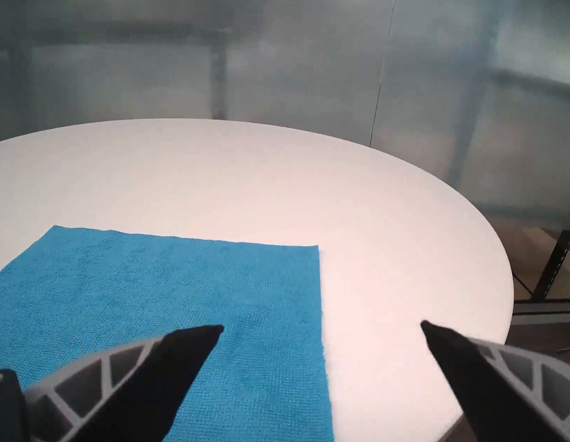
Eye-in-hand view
* **viewer distance to the spot at column 76, row 2:** 84.7cm
* **distance to the spot at column 538, row 331 minus distance to the spot at column 195, row 109:** 26.8cm
* **the spot at column 542, row 120 distance to camera:** 96.7cm
* **depth reading for the spot at column 567, row 355:** 113.3cm
